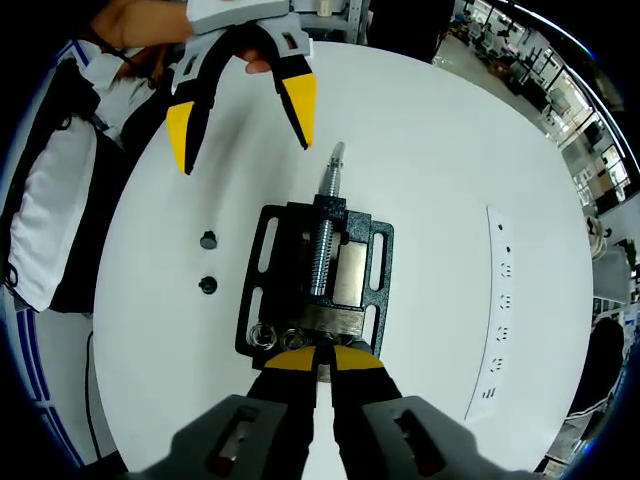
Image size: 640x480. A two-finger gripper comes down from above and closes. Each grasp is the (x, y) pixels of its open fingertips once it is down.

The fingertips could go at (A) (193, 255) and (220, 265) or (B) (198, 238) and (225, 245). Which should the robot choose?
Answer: B

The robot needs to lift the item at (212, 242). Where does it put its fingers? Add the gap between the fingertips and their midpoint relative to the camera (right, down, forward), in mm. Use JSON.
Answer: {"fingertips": [[208, 218], [214, 263]], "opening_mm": 52, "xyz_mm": [-121, -7, 204]}

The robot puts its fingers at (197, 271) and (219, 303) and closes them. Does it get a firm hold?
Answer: Yes

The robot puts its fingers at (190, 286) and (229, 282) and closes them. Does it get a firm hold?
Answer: Yes

